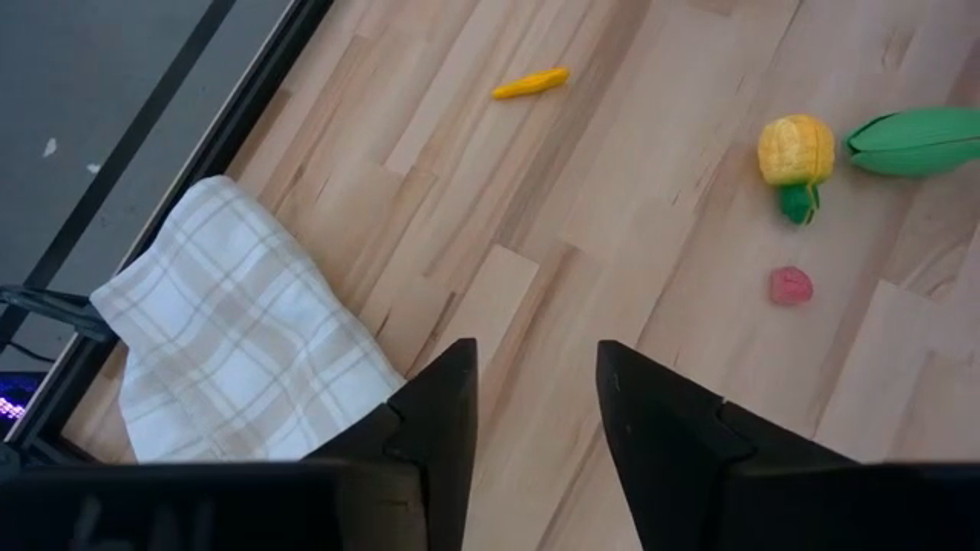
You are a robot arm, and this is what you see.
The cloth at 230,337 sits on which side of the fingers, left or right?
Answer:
Left.
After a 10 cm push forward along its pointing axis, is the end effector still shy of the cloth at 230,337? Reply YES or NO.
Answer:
YES.
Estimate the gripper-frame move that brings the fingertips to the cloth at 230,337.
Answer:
Left by 20.7 cm, down by 11.0 cm and forward by 23.4 cm.
